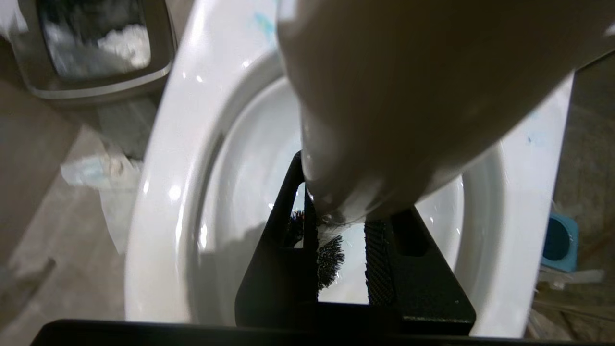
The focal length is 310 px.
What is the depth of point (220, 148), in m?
0.31
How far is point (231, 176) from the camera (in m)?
0.33
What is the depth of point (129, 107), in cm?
42.2
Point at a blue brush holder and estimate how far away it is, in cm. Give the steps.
Position in the image: (559, 238)
Edge pixels: (557, 271), (567, 217)
Size in pixels = √((567 − 557)² + (271 − 217)²) = 55 px
Physical size ≈ 10.3 cm
Depth = focal length × physical size ÷ size in pixels = 310 × 10.3 ÷ 55 = 58.1 cm
